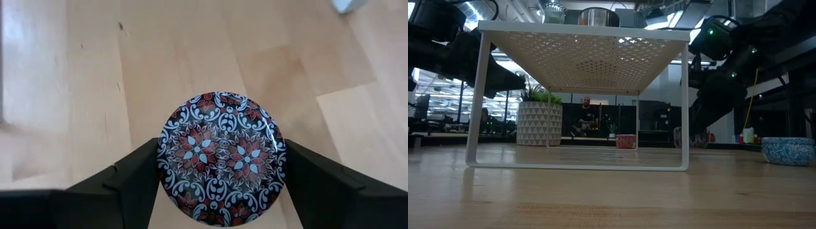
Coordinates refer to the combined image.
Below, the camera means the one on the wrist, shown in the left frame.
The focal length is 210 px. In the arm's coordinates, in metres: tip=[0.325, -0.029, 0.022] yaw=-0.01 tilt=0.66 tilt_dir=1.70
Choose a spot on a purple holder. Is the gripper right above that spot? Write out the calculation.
Purple holder: at (220, 158)
Where the gripper would land: (222, 149)
Gap right in the image ≈ -0.001 m
Gap up in the image ≈ -0.006 m
Image right, in the arm's axes = (cos(yaw), sin(yaw)) = (cos(-0.01), sin(-0.01)) = (1.000, -0.010)
Image up, in the arm's axes = (-sin(yaw), cos(yaw)) = (0.010, 1.000)
Move = gap right * image right + gap up * image up = -0.001 * (1.000, -0.010) + (-0.006) * (0.010, 1.000) = (-0.001, -0.006) m
Goal = tip + move = (0.325, -0.029) + (-0.001, -0.006) = (0.324, -0.035) m
Distance to move = sqrt((-0.001)^2 + (-0.006)^2) = 0.006 m
Lined up (within 0.02 m)? 0.006 < 0.02, so yes
